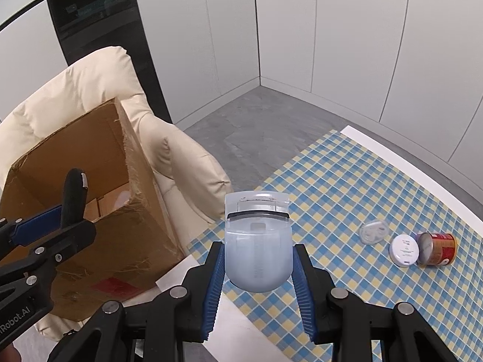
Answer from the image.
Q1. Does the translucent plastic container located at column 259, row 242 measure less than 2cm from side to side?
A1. no

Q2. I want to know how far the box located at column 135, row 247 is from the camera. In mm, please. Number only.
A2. 255

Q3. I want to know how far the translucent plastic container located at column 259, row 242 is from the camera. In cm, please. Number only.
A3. 11.5

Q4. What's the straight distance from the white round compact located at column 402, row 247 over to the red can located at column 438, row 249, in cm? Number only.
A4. 6.4

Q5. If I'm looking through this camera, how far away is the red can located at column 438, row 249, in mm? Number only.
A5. 266

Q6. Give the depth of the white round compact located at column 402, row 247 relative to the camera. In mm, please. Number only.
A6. 312

